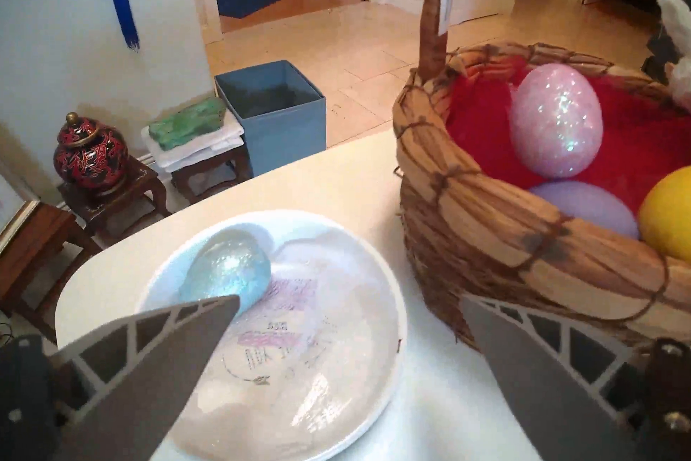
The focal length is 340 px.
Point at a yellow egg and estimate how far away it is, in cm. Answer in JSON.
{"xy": [687, 214], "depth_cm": 11.6}
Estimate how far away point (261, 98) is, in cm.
150.4
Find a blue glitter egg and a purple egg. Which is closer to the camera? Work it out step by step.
Blue glitter egg: at (224, 275), depth ~ 18.0 cm
Purple egg: at (582, 205), depth ~ 13.0 cm
Compare the depths: 13.0 < 18.0
Closer to the camera: purple egg
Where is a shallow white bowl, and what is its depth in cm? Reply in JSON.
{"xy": [387, 395], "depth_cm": 14.4}
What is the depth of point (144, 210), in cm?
116.2
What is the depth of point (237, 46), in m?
2.353
